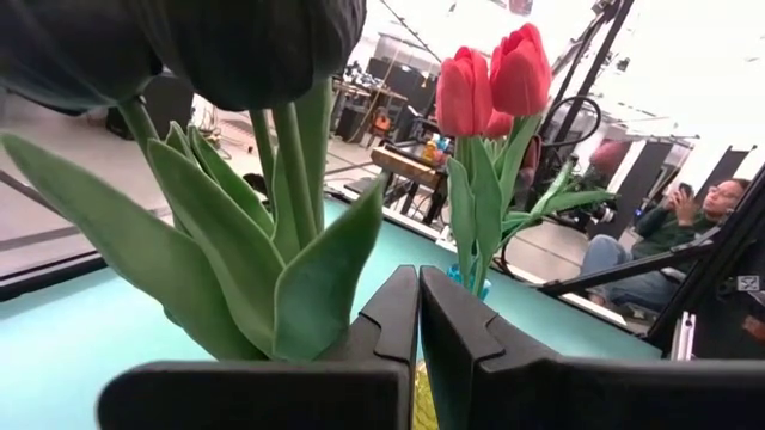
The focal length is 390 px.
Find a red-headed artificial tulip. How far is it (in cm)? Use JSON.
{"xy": [463, 94], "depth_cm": 20.6}
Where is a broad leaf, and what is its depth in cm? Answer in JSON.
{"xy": [155, 256], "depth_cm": 9.3}
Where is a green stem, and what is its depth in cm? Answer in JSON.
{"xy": [285, 117], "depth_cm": 9.1}
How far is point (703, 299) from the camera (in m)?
0.692
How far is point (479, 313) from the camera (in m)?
0.075
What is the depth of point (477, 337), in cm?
6.6
